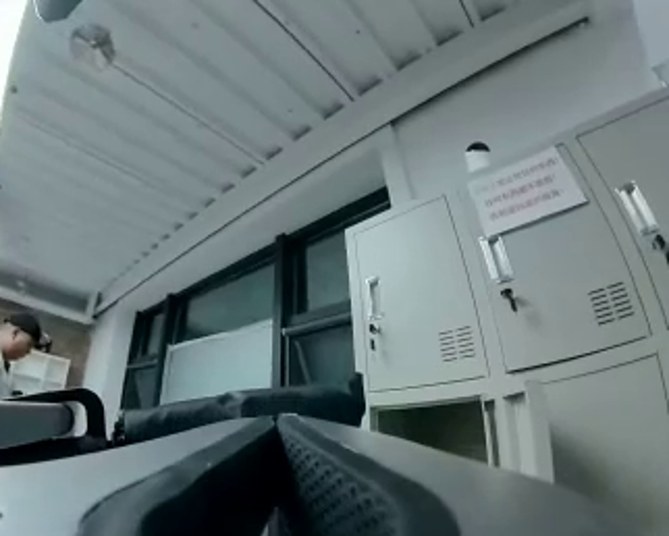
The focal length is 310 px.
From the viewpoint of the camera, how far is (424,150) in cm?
141.8

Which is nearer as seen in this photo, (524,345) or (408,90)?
(524,345)

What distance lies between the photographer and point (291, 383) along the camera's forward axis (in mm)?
1768

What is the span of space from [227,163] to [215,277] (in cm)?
119.6

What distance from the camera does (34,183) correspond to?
1.787 metres

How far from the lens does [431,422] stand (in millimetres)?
953

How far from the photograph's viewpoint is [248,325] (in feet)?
7.706

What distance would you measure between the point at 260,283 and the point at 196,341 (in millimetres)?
868

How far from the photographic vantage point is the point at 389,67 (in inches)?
58.68

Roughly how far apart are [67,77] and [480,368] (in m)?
2.214

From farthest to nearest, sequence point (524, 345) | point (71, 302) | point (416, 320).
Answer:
point (71, 302)
point (416, 320)
point (524, 345)

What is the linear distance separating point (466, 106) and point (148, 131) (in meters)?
1.786

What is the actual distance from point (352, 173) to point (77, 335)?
4.529 m

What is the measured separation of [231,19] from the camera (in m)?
1.179

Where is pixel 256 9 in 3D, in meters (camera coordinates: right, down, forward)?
(-0.309, -1.186, 1.158)

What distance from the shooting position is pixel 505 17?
1.195 meters

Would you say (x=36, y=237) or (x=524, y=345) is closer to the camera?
(x=524, y=345)

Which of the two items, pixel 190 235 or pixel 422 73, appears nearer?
pixel 422 73

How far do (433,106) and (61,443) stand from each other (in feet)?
5.752

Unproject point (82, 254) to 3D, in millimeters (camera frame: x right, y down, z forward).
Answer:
(-2767, -146, 2787)

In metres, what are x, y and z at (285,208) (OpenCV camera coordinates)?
(-0.311, -0.386, 1.999)

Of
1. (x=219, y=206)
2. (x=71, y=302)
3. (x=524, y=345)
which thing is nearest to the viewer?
(x=524, y=345)

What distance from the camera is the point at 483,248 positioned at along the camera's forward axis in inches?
25.31
